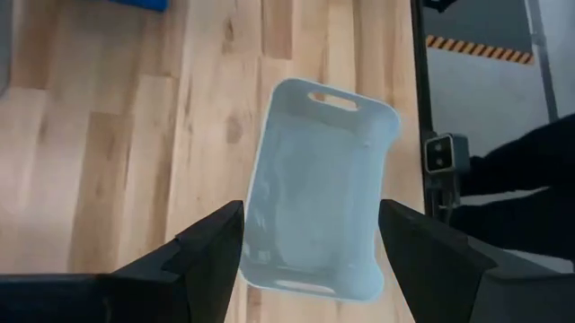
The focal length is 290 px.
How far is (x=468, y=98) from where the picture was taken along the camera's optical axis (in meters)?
1.604

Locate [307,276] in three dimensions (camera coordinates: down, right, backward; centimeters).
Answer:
(13.1, 2.1, -33.6)

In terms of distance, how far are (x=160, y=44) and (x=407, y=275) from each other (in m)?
0.363

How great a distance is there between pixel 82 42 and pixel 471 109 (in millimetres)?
1779

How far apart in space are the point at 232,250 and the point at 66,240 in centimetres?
28.9

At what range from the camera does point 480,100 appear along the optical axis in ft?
5.304

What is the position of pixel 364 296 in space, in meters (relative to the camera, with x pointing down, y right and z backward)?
(0.135, 0.076, -0.293)

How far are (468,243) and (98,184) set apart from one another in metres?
0.335

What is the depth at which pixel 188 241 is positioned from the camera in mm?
70

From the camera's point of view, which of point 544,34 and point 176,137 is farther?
point 544,34

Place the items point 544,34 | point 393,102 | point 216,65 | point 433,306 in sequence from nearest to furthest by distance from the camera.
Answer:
point 433,306
point 216,65
point 393,102
point 544,34

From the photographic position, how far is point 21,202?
0.927 feet

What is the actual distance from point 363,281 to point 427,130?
0.226m

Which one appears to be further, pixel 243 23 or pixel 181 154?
pixel 243 23

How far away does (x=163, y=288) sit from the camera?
4.8 centimetres

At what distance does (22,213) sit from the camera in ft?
0.923

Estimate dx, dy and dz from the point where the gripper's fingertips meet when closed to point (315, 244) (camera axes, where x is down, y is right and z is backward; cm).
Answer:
(7.7, 2.1, -23.6)

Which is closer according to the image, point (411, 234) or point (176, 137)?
point (411, 234)

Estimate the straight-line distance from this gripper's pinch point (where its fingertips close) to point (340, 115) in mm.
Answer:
240

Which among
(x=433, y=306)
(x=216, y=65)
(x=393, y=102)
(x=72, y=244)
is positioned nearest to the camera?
(x=433, y=306)

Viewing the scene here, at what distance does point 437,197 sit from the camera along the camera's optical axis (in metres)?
0.382

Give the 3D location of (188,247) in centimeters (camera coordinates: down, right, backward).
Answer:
(1.9, -2.3, -6.7)

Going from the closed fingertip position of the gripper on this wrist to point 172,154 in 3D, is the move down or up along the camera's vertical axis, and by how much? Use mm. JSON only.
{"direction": "up", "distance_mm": 29}

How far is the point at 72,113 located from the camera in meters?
0.307

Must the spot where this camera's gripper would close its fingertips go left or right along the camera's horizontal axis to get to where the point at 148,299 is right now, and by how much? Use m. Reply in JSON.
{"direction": "left", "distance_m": 0.031}

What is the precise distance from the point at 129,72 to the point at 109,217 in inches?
6.41

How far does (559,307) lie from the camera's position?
0.044 m
